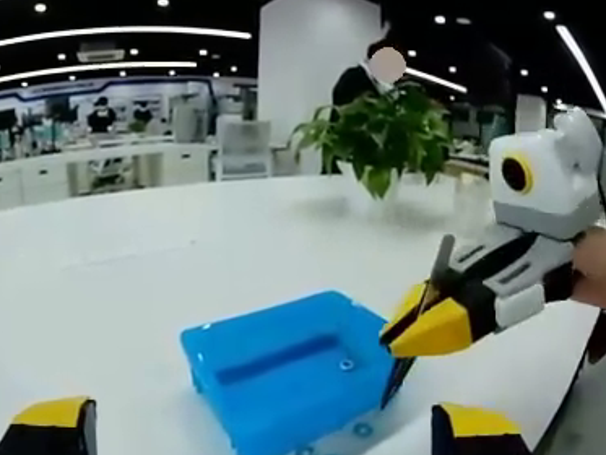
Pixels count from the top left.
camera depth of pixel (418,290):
21.4 centimetres.
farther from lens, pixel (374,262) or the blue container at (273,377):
Pixel (374,262).
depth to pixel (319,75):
306.5 centimetres.
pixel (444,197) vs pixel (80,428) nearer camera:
Pixel (80,428).
